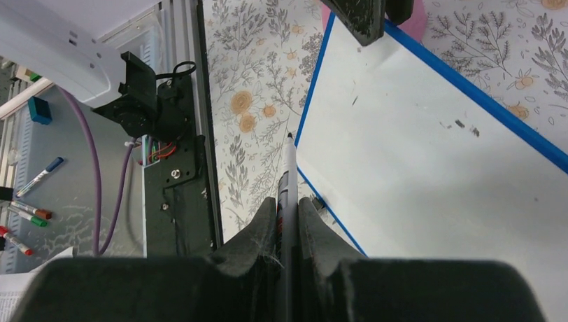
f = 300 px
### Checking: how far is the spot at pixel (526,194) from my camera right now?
16.4cm

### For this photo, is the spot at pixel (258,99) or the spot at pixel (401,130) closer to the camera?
the spot at pixel (401,130)

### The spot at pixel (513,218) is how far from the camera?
18.1cm

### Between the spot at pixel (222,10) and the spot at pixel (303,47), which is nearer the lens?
the spot at pixel (303,47)

